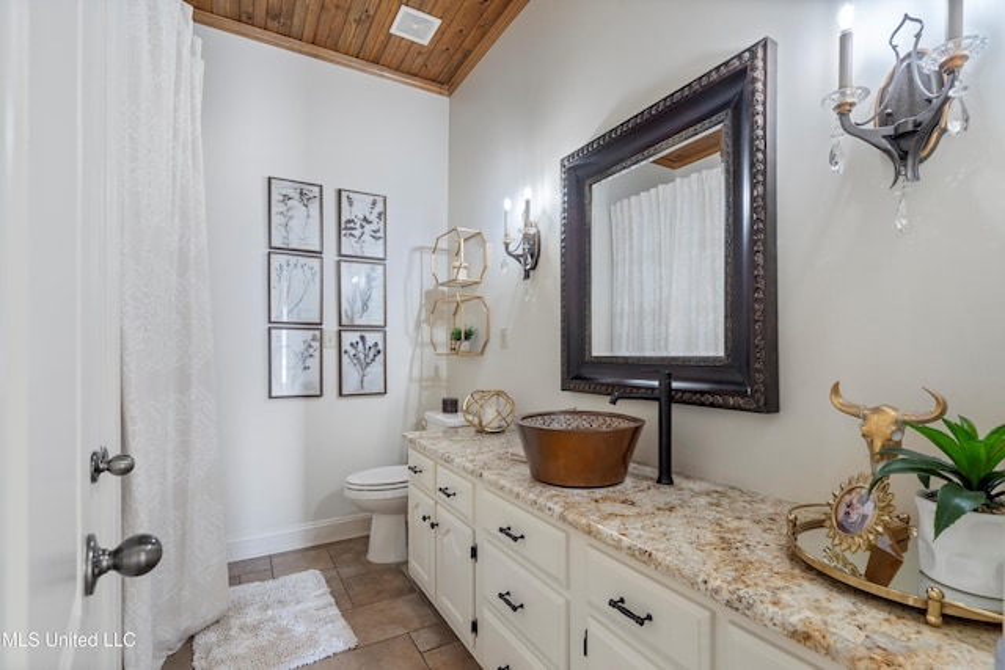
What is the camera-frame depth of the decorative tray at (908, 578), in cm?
79.7
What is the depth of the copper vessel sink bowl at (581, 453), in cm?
136.0
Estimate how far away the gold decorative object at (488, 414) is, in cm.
238.3
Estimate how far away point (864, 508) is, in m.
0.863
